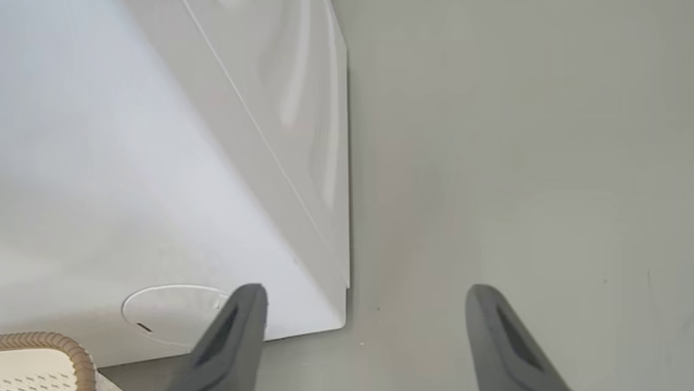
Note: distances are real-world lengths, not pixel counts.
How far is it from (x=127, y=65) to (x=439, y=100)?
1.315ft

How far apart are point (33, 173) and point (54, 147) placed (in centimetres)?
2.8

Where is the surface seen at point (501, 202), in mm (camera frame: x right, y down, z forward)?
(138, 6, 447)

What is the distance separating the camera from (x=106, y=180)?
0.260 metres

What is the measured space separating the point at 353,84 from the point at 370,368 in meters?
0.353

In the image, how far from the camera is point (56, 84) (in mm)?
213

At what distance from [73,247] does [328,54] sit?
0.325 metres

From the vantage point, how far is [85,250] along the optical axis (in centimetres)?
30.9

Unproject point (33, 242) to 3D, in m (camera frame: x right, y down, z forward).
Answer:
(-0.190, 0.028, 0.301)

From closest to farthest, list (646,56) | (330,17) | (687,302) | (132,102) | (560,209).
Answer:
(132,102), (687,302), (560,209), (646,56), (330,17)

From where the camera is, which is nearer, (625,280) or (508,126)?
(625,280)

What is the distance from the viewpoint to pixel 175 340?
16.21 inches

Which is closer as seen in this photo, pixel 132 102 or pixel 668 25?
pixel 132 102

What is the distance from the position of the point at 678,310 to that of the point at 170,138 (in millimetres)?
349

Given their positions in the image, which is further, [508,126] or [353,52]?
[353,52]

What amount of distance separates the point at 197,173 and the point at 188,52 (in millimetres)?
59

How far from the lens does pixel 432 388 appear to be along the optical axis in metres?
0.365

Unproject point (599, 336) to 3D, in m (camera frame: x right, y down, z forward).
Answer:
(0.179, 0.100, 0.350)

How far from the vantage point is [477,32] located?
1.989 ft

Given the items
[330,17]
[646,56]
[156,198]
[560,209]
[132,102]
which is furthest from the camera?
[330,17]

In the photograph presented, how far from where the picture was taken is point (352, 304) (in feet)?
1.410

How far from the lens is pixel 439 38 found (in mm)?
619

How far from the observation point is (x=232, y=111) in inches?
10.61
